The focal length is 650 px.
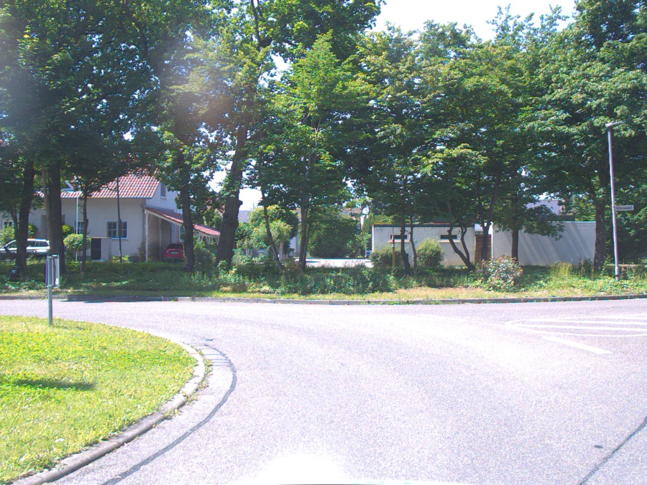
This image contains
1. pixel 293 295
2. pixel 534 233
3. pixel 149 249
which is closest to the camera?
pixel 293 295

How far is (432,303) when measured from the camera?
1720 cm

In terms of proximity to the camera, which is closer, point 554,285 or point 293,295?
point 293,295

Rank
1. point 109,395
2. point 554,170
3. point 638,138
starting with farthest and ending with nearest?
point 554,170 > point 638,138 > point 109,395

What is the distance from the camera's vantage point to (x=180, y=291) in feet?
66.1

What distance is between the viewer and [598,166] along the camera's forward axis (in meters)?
24.9

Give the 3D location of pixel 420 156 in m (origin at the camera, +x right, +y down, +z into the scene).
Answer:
(3.09, -2.60, 20.72)

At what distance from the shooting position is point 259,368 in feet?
25.7

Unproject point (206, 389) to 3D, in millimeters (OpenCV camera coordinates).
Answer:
(-1200, 1434, 6713)

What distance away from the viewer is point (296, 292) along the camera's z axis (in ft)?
61.7

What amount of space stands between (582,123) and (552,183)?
287 cm

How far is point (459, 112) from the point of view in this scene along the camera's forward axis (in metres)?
27.4

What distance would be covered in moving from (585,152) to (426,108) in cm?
639

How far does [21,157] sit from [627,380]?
23.2 m

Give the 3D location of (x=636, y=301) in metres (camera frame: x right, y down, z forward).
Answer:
(8.23, 1.49, 17.15)

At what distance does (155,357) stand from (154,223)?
3806 centimetres

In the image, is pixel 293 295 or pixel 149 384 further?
pixel 293 295

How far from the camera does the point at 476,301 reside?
17580 millimetres

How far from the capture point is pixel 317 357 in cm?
866

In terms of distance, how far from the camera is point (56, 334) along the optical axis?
9782 millimetres

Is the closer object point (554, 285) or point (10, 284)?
point (554, 285)

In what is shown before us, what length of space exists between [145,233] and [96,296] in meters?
24.1

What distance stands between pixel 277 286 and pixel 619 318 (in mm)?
9610
